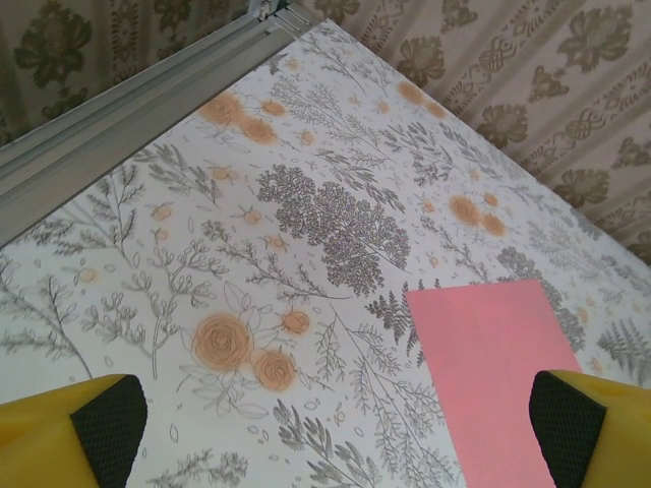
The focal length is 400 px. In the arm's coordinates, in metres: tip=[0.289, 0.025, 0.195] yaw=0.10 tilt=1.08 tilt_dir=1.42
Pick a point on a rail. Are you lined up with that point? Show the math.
Rail: at (122, 112)
Spot straight below the gripper: (205, 454)
Error right in the image ≈ -0.112 m
Error up in the image ≈ 0.264 m
Image right, in the arm's axes = (cos(yaw), sin(yaw)) = (cos(0.10), sin(0.10)) = (0.995, 0.100)
Image up, in the arm's axes = (-sin(yaw), cos(yaw)) = (-0.100, 0.995)
Move = error right · image right + error up · image up = -0.112 · (0.995, 0.100) + 0.264 · (-0.100, 0.995) = (-0.138, 0.251) m
Goal = tip + move = (0.289, 0.025) + (-0.138, 0.251) = (0.151, 0.276) m
Distance to move = √((-0.138)² + 0.251²) = 0.286 m
Lined up (within 0.02 m)? 0.286 ≥ 0.02, so no
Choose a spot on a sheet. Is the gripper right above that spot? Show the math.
Sheet: at (493, 377)
Spot straight below the gripper: (205, 454)
Error right in the image ≈ 0.241 m
Error up in the image ≈ 0.067 m
Image right, in the arm's axes = (cos(yaw), sin(yaw)) = (cos(0.10), sin(0.10)) = (0.995, 0.100)
Image up, in the arm's axes = (-sin(yaw), cos(yaw)) = (-0.100, 0.995)
Move = error right · image right + error up · image up = 0.241 · (0.995, 0.100) + 0.067 · (-0.100, 0.995) = (0.233, 0.091) m
Goal = tip + move = (0.289, 0.025) + (0.233, 0.091) = (0.522, 0.116) m
Distance to move = √(0.233² + 0.091²) = 0.250 m
Lined up (within 0.02 m)? 0.250 ≥ 0.02, so no
